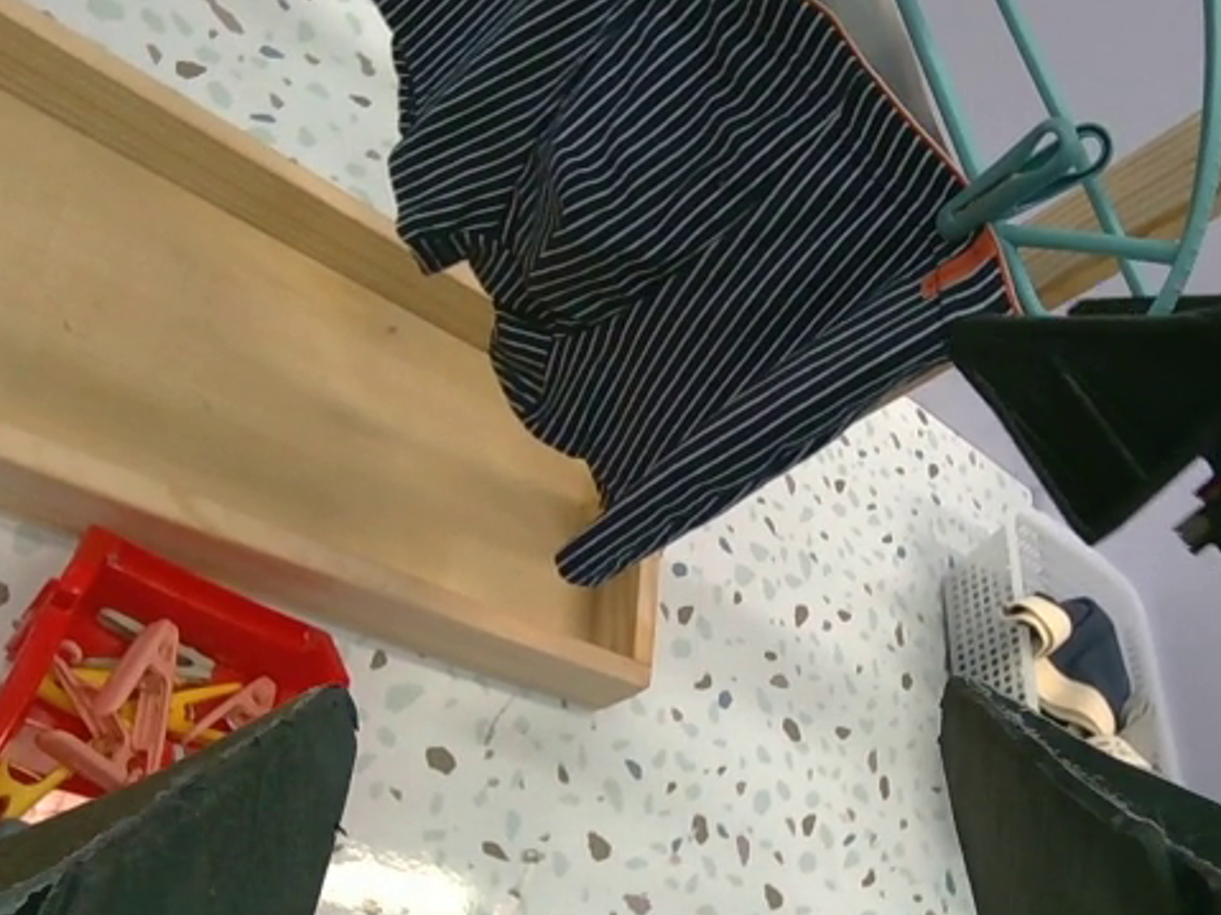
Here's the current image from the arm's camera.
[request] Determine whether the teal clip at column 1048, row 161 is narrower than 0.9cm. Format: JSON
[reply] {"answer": false}
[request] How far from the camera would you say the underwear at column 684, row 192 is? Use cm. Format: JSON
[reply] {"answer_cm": 38.1}
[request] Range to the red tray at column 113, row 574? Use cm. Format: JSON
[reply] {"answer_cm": 42.8}
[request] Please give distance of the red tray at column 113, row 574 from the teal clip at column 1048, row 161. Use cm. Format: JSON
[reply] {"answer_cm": 40.6}
